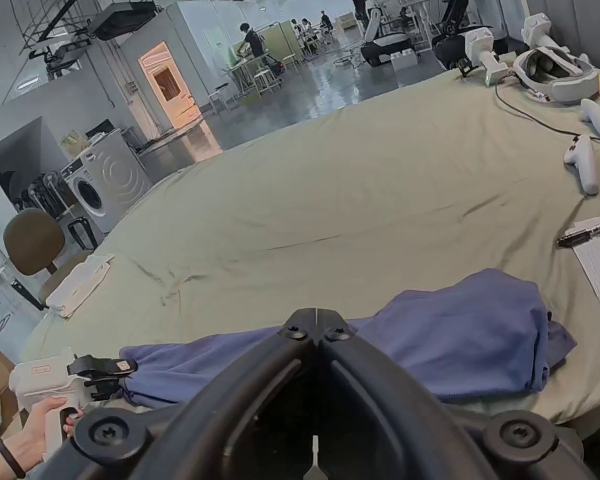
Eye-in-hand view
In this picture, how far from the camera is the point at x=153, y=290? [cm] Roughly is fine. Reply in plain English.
Somewhere near 65 cm.
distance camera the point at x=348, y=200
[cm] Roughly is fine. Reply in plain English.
It's roughly 59 cm from the lens.
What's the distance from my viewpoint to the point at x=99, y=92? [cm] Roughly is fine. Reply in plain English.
That's 590 cm.
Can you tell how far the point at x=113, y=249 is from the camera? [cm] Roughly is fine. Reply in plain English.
Depth: 98 cm.
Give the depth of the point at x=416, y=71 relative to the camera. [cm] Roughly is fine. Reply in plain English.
Maybe 266 cm.
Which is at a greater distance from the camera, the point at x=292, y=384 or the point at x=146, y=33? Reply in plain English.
The point at x=146, y=33 is the farther one.
